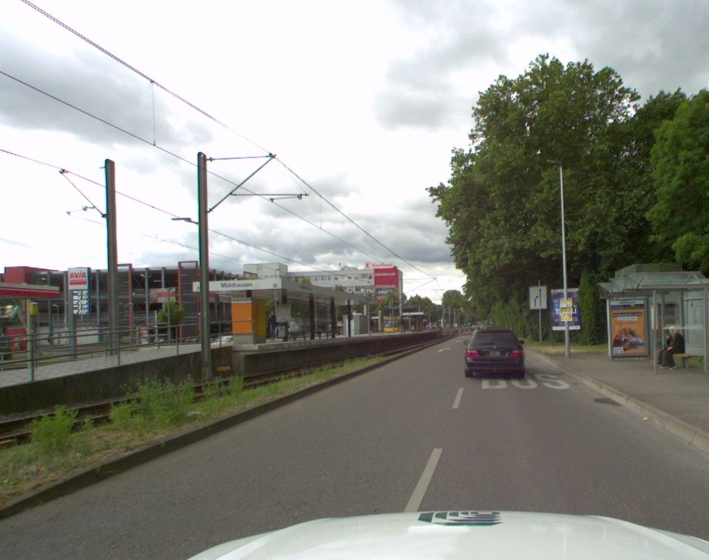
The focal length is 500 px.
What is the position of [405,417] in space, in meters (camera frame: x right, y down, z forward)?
(0.90, 2.29, 8.28)

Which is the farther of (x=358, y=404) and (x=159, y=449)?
(x=358, y=404)

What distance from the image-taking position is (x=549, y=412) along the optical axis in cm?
815

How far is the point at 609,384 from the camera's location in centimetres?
1013

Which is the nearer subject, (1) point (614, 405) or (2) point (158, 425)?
(2) point (158, 425)

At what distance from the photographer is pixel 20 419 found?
11026mm

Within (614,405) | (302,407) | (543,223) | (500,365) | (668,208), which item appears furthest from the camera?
(543,223)

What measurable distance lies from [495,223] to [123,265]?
6176cm

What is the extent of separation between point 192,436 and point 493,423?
4.25 m

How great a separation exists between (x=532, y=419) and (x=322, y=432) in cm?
329

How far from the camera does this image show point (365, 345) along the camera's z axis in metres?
35.4

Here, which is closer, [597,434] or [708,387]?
[597,434]

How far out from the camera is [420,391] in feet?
38.3

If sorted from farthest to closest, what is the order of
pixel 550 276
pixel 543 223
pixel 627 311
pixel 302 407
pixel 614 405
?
pixel 550 276
pixel 543 223
pixel 627 311
pixel 302 407
pixel 614 405

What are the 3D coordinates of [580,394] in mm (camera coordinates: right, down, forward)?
(5012, 2485, 10171)

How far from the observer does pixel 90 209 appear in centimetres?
1936

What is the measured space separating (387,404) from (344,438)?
2.89 meters

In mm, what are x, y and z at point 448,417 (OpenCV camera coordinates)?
(1617, 2285, 8170)

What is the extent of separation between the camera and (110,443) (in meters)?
6.48

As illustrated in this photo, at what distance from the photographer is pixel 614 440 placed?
595cm

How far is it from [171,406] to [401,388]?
5.70 m

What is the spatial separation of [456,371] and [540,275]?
2435 cm

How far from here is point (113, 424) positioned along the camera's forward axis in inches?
326
